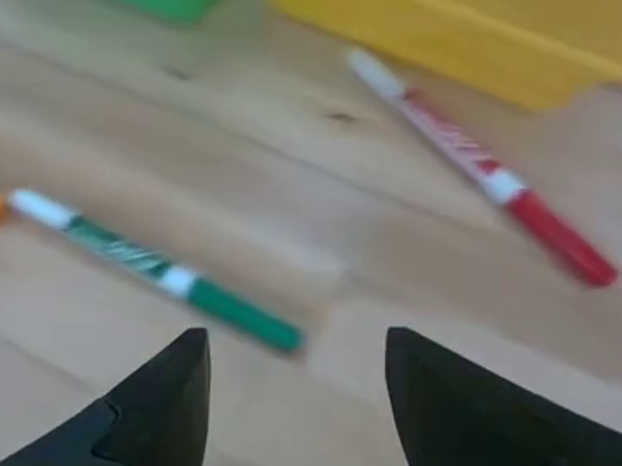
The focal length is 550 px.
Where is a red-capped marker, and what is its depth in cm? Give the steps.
Location: (483, 164)
Endpoints: (350, 49), (611, 284)
Apparent size = sqrt((611 - 350)^2 + (284 - 49)^2) = 351 px
Real size: about 13.9 cm
Depth = focal length * real size / apparent size = 550 * 13.9 / 351 = 21.8 cm
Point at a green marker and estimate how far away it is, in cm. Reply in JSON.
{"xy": [157, 271], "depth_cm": 21.9}
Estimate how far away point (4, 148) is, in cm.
24.9
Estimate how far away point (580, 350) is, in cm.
20.4
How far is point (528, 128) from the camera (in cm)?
22.3
